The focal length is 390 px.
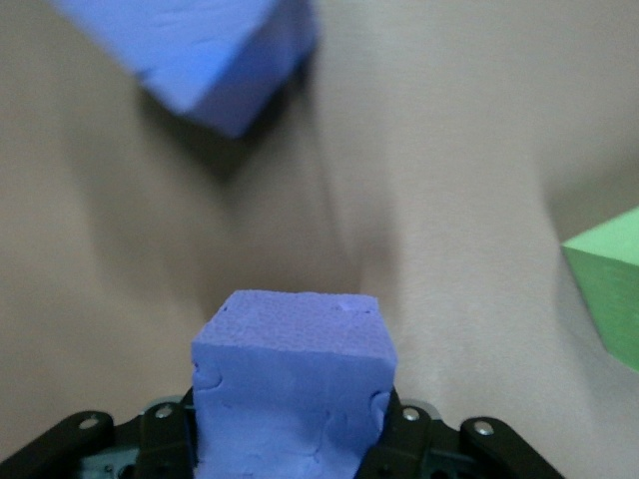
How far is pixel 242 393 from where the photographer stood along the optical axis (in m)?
0.108

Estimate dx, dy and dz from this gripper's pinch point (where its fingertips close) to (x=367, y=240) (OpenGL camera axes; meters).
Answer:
(0.031, 0.064, -0.014)

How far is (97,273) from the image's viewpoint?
189 mm

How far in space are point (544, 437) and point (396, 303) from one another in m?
0.100

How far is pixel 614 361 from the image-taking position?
0.181 m

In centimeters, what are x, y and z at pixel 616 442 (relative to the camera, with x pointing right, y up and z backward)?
(14.3, -9.6, -18.7)

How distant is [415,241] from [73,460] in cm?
14.4

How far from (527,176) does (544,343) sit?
3.12 inches

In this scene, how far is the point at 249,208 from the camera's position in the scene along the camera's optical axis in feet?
0.589

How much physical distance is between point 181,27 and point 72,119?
9.9 cm

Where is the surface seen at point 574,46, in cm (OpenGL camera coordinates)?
(10.6, 8.3, -16.1)

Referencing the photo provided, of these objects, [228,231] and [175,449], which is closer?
[175,449]

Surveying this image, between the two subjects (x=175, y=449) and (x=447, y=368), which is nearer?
(x=175, y=449)

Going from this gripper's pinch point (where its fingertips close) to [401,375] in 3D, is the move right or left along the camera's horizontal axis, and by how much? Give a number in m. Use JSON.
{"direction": "right", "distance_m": 0.049}

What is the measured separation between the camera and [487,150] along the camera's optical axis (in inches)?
6.67

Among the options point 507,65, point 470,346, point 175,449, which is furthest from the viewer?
point 470,346

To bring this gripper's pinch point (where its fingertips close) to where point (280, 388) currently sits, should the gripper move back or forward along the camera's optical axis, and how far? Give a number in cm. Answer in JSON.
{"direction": "back", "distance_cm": 5.6}

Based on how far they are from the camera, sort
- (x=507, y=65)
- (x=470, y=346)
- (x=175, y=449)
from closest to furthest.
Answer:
(x=175, y=449), (x=507, y=65), (x=470, y=346)

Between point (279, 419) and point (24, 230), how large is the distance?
0.164 metres

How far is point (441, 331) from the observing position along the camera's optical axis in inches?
7.22

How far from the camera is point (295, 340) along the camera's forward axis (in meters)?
0.111

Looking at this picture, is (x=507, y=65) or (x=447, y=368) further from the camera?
(x=447, y=368)

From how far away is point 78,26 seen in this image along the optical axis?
172 millimetres

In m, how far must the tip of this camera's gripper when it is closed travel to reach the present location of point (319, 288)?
0.046

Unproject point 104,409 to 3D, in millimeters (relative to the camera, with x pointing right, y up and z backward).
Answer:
(-114, -86, -200)

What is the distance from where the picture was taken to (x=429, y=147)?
0.560ft

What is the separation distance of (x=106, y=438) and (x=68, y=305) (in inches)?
4.45
